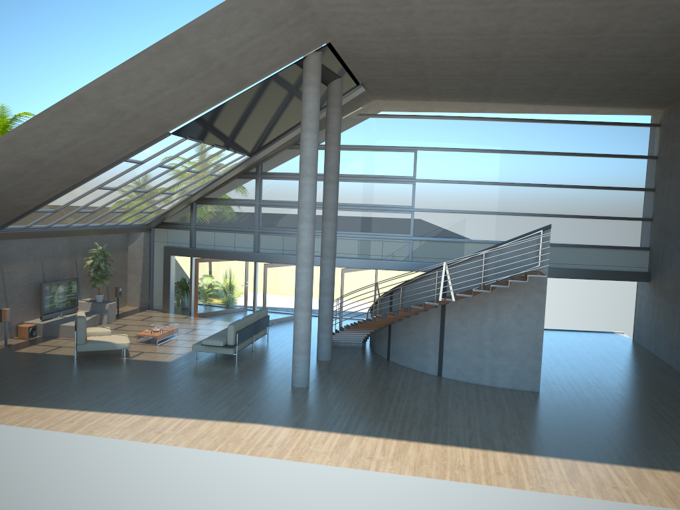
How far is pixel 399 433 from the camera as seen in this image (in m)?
10.0

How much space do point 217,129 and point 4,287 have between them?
7126 mm

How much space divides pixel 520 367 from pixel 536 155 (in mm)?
7652

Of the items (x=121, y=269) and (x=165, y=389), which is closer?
(x=165, y=389)

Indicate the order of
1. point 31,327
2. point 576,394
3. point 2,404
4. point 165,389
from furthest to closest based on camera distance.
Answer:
point 31,327 → point 576,394 → point 165,389 → point 2,404

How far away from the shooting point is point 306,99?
11968 mm

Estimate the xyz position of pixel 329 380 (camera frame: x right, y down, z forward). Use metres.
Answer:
(-0.23, 2.77, 13.01)

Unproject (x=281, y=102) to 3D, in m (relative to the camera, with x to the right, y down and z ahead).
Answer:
(-1.39, -3.61, 13.93)

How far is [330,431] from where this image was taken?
9972 mm

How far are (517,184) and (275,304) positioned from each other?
8.45 meters

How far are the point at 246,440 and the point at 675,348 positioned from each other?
11900mm

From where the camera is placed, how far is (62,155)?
439 inches

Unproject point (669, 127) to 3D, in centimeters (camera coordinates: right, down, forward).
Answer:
(940, -363, 1679)

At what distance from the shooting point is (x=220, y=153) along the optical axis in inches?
613

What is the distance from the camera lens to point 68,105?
9391 mm

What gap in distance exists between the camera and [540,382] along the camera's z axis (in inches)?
534

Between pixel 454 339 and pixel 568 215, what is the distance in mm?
6950

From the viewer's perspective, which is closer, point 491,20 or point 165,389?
point 491,20

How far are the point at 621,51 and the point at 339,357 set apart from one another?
932 centimetres

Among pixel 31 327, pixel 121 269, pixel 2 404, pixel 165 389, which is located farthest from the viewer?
pixel 121 269

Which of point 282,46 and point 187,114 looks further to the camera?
point 187,114

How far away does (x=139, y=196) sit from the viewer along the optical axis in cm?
1605

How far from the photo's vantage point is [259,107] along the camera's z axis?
1354cm
